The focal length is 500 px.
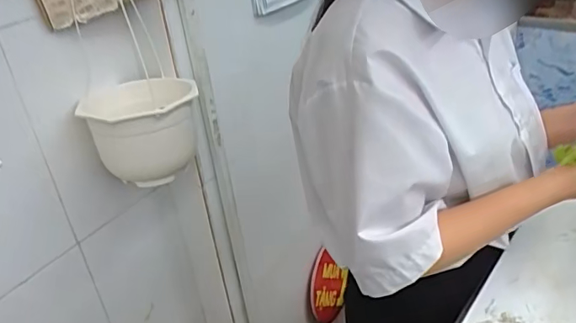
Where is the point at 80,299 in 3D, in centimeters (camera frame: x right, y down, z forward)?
(-42.6, 28.5, 103.6)

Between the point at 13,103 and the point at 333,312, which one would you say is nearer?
the point at 13,103

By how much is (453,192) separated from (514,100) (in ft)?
0.55

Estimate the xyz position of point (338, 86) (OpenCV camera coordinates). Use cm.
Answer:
(5.5, -8.3, 55.3)

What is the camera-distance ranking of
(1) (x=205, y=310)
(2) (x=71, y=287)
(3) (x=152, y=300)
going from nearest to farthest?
1. (2) (x=71, y=287)
2. (3) (x=152, y=300)
3. (1) (x=205, y=310)

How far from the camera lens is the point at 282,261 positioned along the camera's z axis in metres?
1.87

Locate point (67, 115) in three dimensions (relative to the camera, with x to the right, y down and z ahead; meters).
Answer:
(-0.415, -0.087, 0.951)

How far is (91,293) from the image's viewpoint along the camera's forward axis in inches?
41.37

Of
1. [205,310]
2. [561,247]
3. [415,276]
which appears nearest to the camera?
[415,276]

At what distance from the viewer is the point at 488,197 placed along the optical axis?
60.0 centimetres

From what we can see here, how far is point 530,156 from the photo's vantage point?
66.2 centimetres

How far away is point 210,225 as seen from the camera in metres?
1.22

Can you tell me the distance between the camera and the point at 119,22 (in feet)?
3.30

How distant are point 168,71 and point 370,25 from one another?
74.6 cm

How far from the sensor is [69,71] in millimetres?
999

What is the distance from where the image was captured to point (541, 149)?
2.269 ft

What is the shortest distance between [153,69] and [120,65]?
12.3 centimetres

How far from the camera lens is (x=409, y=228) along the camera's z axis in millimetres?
533

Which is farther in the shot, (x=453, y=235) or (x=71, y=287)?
(x=71, y=287)

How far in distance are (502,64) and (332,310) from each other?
1.26 meters

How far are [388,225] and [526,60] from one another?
5.290ft

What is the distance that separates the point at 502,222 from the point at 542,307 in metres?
0.11

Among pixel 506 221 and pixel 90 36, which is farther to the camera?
pixel 90 36
